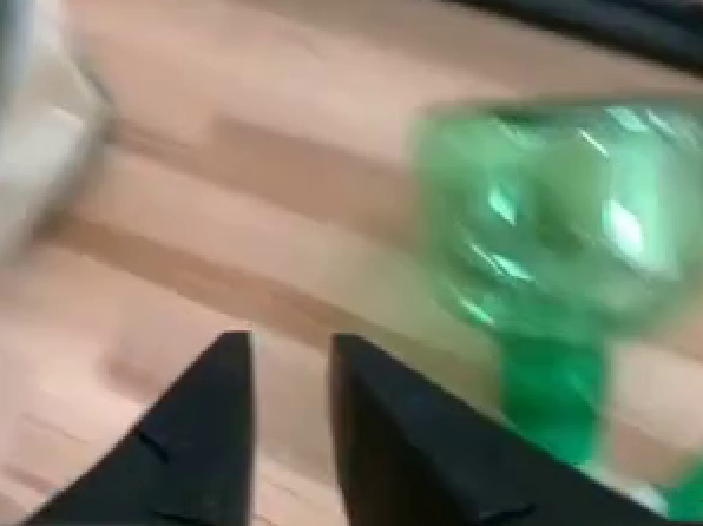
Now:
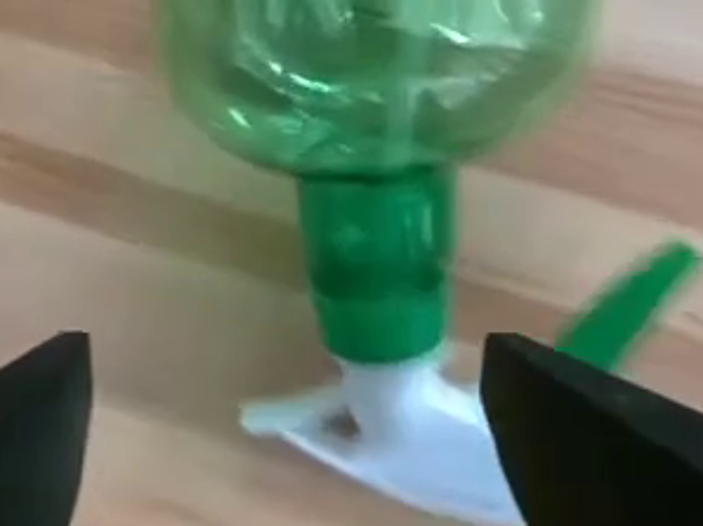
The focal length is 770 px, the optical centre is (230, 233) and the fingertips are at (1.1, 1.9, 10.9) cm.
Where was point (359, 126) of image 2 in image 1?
[549, 307]
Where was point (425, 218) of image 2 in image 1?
[589, 371]
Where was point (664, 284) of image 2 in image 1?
out of view
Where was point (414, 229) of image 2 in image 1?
[580, 378]
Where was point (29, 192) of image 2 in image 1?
[285, 322]
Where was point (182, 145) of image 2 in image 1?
[401, 300]
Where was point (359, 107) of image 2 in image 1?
[551, 295]
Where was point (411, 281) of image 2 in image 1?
[575, 415]
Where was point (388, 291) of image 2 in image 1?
[558, 420]
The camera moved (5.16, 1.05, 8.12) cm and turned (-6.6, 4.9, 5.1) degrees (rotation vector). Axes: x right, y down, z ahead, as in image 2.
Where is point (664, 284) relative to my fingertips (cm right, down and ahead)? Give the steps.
Match in image 1: out of view, so can't triangulate
Estimated depth ~ 19.0 cm
Right of the camera = (x - centre x) * depth / focal length = (664 - 230) * 19.0 / 770 = 10.7 cm
Down from the camera = (y - centre y) * depth / focal length = (284 - 233) * 19.0 / 770 = 1.3 cm
From the fingertips = (right, down, depth) - fingertips = (10.7, 1.3, 19.0) - (1.1, 1.9, 10.9) = (9.6, -0.6, 8.1) cm
Between the fingers? no
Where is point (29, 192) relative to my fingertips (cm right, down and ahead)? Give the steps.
Match in image 1: (285, 322)
Lens distortion: small
With the camera's turn undone = (285, 322) rotated by (6.6, -4.9, -5.1) degrees = (223, 231)
Shift in x = 223 - 29 = 194 px
Pixels from centre = 223 - 230 = -7 px
Depth = (focal length * move right - pixels from centre * move ahead) / shift = (770 * 5.16 - (-7) * 8.12) / 194 = (3973.2 - (-56.84)) / 194 = 4030.04 / 194 = 20.8 cm
Right of the camera = (x - centre x) * depth / focal length = (29 - 230) * 20.8 / 770 = -5.4 cm
Down from the camera = (y - centre y) * depth / focal length = (192 - 233) * 20.8 / 770 = -1.1 cm
From the fingertips = (right, down, depth) - fingertips = (-5.4, -1.1, 20.8) - (1.1, 1.9, 10.9) = (-6.5, -3.0, 9.9) cm
Between the fingers? no
